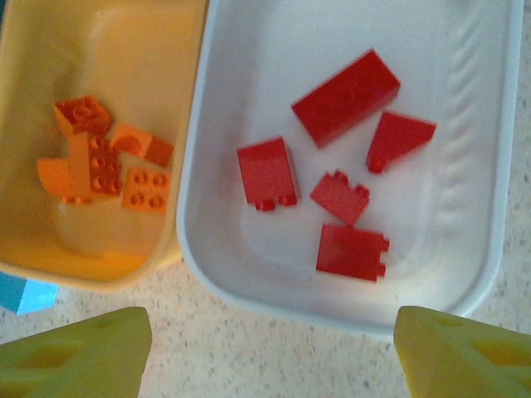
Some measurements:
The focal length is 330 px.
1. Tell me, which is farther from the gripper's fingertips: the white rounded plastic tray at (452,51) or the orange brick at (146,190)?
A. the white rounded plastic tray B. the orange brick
A
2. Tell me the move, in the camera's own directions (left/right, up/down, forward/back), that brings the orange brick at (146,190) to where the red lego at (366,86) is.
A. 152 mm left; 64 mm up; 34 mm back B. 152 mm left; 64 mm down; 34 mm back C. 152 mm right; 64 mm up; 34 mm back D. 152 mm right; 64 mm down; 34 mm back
C
